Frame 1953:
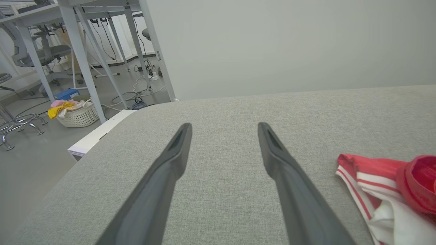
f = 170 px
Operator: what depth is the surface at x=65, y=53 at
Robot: Approximately 206 centimetres.
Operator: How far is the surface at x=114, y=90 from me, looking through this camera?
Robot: The camera is 177 centimetres from the surface at x=114, y=90.
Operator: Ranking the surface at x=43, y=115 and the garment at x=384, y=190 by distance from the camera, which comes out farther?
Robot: It would be the surface at x=43, y=115.
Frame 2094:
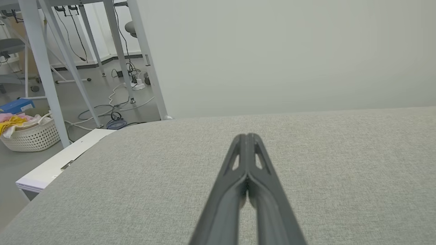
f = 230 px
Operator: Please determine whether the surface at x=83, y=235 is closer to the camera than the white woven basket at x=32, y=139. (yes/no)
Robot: Yes
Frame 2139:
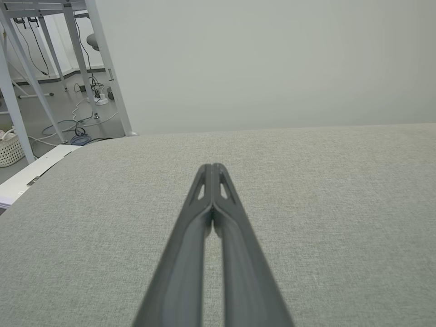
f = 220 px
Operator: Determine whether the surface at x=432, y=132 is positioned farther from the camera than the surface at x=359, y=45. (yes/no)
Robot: No
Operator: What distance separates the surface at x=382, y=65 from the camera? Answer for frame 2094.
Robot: Maybe 58 centimetres.
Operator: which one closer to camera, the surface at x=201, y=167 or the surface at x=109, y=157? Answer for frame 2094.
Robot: The surface at x=201, y=167, I think.
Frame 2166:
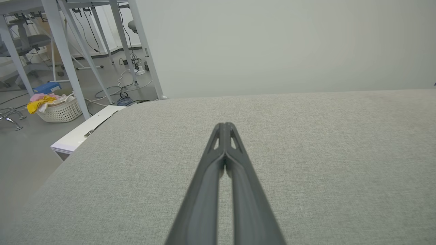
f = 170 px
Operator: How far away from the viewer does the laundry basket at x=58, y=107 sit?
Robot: Looks like 106 centimetres.
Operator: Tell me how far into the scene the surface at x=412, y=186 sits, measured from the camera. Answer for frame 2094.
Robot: The camera is 24 centimetres from the surface at x=412, y=186.
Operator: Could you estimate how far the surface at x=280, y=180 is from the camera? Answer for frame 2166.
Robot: That's 23 centimetres.
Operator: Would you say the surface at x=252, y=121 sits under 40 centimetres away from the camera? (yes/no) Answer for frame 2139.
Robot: No
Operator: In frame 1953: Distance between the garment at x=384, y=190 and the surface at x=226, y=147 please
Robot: It comes to 20 centimetres.
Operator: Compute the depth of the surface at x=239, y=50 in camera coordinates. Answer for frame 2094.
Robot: 64 centimetres, roughly.
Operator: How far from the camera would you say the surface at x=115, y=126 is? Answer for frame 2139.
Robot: About 143 centimetres from the camera.
